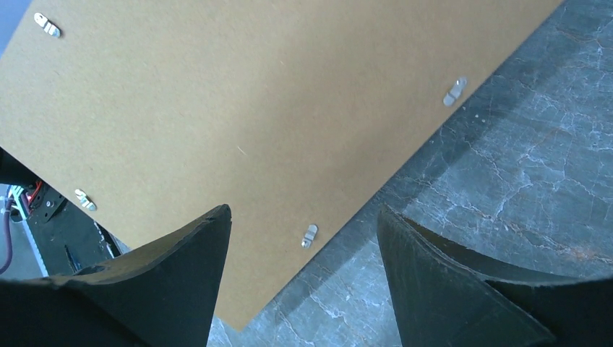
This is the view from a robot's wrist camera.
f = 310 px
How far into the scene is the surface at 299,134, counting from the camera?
9.3 in
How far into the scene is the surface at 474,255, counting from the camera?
3.4 in
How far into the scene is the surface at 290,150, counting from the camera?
9.4 in
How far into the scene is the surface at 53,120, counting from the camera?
9.6 in
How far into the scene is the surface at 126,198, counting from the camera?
10.0 in
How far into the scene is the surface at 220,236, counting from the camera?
5.2 in
